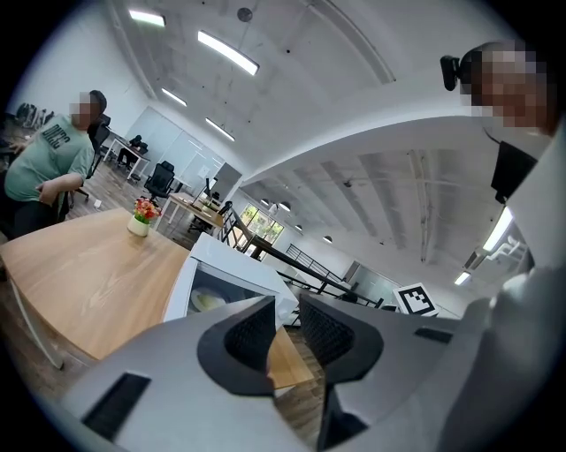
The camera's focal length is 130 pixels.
Operator: Say the depth of point [337, 317].
Robot: Approximately 0.07 metres.
Operator: Relative to the camera, is point [164, 189] farther off than point [190, 122]? Return a boolean.
Robot: false
Operator: distance camera point [406, 181]
Robot: Roughly 2.19 metres from the viewpoint.
Operator: Estimate the camera's range to point [233, 172].
Robot: I'd say 4.85 metres.
Operator: Depth-wise, point [370, 262] or point [347, 205]: which comes first?
Robot: I'd say point [347, 205].
